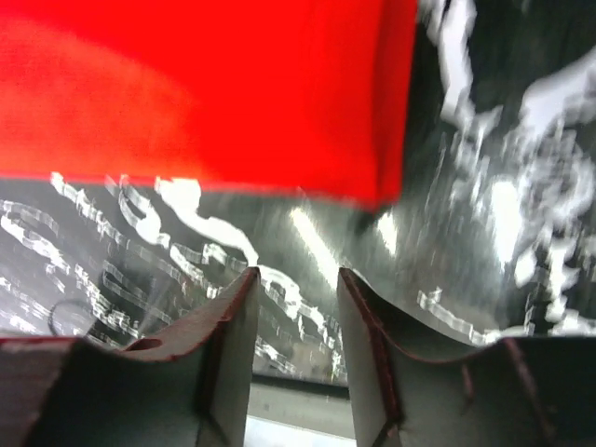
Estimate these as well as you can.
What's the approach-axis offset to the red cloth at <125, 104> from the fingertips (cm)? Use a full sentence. The forward distance from the fingertips along the gripper's pointing direction to the red cloth at <125, 104> is 3.6 centimeters.
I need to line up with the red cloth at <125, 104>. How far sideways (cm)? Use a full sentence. The left/right gap between the gripper fingers and the red cloth at <125, 104> measures 6.1 centimeters to the left.
